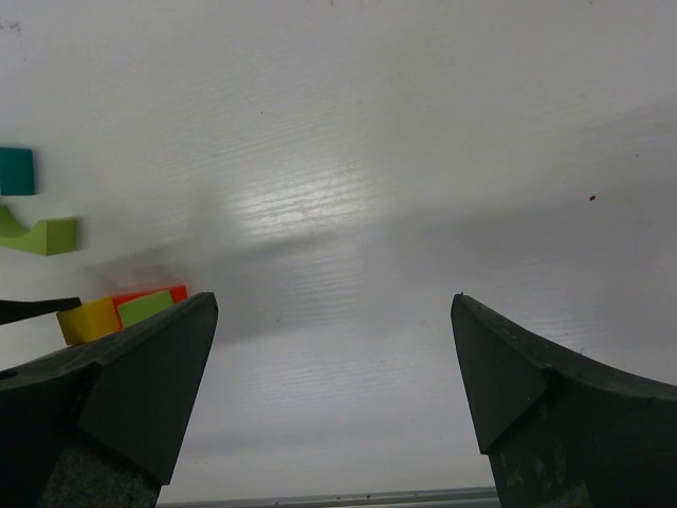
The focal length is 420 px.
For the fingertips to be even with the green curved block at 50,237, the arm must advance 0.11 m.
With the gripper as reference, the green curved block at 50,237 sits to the left.
